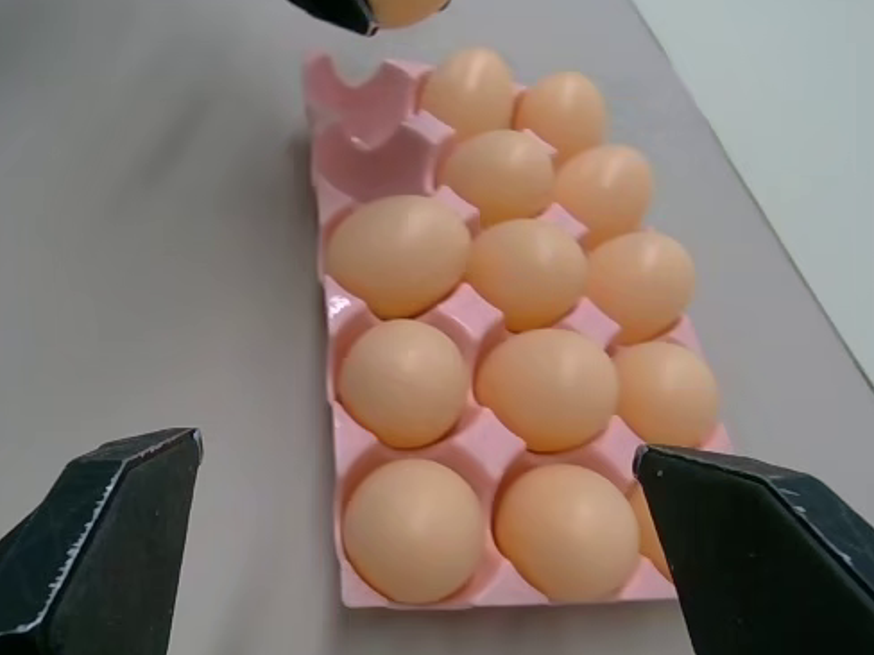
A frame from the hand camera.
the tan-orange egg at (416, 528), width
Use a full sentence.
To grasp the tan-orange egg at (416, 528), the gripper must open about 1.6 inches.
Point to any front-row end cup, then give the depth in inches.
(362, 110), 11.8 inches
